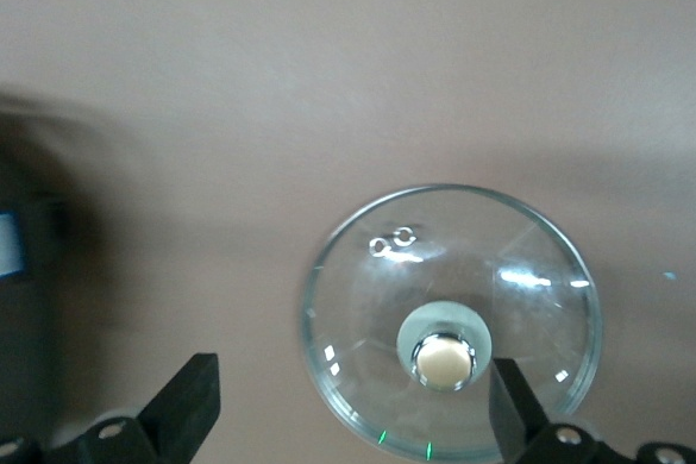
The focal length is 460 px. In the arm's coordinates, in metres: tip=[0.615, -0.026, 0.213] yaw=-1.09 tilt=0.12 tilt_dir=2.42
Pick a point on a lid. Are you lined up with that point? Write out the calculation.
Lid: at (358, 299)
Spot straight below the gripper: (402, 250)
Gap right in the picture ≈ -0.037 m
Gap up in the picture ≈ -0.042 m
Picture right, in the arm's axes = (cos(yaw), sin(yaw)) = (cos(-1.09), sin(-1.09)) = (0.462, -0.887)
Picture up, in the arm's axes = (-sin(yaw), cos(yaw)) = (0.887, 0.462)
Move = gap right × picture right + gap up × picture up = -0.037 × (0.462, -0.887) + (-0.042) × (0.887, 0.462) = (-0.054, 0.013) m
New position = tip + move = (0.615, -0.026) + (-0.054, 0.013) = (0.561, -0.013) m
Distance to move = √((-0.054)² + 0.013²) = 0.056 m
Lined up (within 0.02 m)? 0.056 ≥ 0.02, so no
